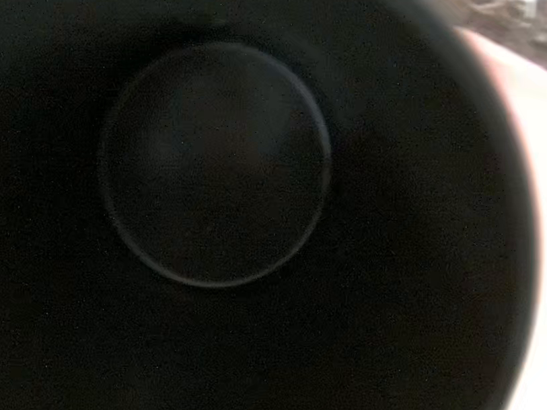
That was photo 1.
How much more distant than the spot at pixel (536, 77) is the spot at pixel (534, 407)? around 4.1 cm
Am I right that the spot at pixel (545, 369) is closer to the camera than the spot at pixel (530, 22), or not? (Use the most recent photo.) no
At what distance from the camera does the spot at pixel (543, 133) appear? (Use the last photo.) around 14.7 cm
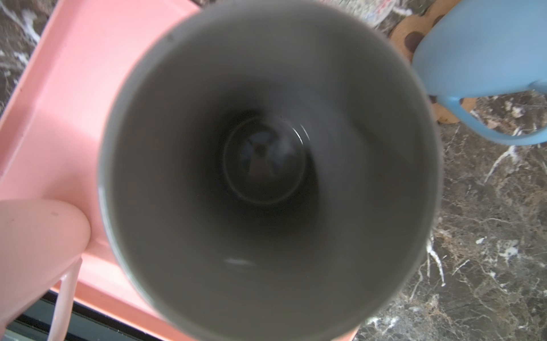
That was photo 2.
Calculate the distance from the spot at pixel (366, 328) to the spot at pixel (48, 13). around 43.4 cm
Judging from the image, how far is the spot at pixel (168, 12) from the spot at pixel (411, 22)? around 23.4 cm
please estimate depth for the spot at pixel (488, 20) around 12.4 cm
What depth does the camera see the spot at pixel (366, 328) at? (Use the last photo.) around 22.9 cm
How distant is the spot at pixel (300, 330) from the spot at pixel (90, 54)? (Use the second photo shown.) around 24.2 cm
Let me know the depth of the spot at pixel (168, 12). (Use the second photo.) around 16.9 cm
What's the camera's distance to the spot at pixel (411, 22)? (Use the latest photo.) around 19.3 cm
